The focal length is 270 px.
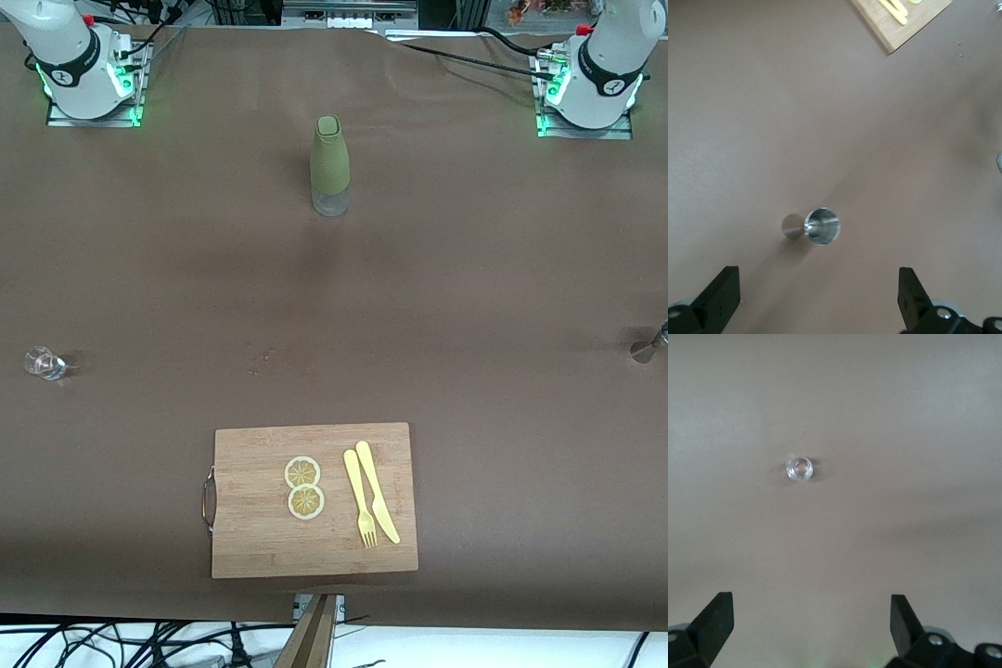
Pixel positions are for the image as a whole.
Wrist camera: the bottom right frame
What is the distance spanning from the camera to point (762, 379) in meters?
0.523

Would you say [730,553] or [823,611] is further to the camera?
[823,611]

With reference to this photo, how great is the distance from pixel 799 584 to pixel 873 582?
0.549ft

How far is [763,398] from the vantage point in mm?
530

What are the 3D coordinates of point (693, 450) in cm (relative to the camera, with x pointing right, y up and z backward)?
(-28.9, 10.3, -54.4)

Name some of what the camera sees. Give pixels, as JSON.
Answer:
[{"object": "small clear glass", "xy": [799, 469]}]

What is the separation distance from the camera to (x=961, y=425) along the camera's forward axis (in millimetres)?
557

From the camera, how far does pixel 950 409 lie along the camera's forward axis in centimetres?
55.0

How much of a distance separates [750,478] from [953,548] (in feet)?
1.556

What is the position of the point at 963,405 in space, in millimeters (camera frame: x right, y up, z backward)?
(262, 195, -550)

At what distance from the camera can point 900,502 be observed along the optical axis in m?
0.584

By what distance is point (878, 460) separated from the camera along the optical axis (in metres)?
0.564

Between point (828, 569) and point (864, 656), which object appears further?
point (864, 656)

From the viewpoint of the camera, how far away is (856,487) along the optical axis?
1.881ft

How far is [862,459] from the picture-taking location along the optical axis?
0.562 metres

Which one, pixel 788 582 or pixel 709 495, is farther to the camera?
pixel 788 582

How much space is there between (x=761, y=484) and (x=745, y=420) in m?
0.132

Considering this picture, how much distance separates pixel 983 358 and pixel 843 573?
531 millimetres
